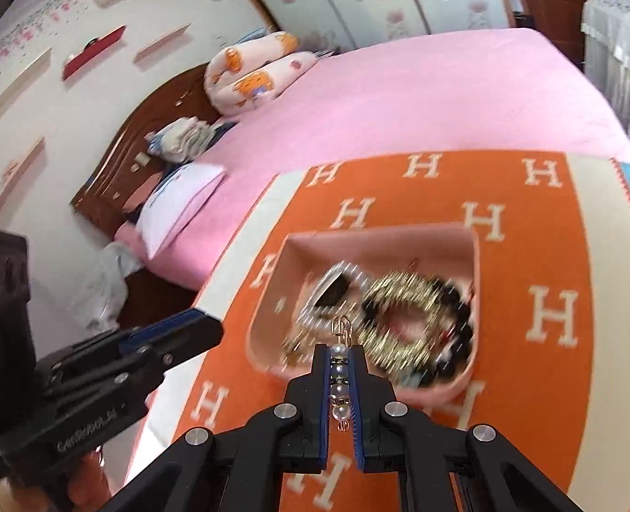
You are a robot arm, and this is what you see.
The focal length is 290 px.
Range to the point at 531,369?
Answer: Around 14.3cm.
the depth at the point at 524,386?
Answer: Around 13.9cm.
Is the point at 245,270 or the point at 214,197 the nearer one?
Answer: The point at 245,270.
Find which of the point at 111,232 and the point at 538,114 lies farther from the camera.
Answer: The point at 111,232.
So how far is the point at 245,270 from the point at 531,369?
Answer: Around 33.0cm.
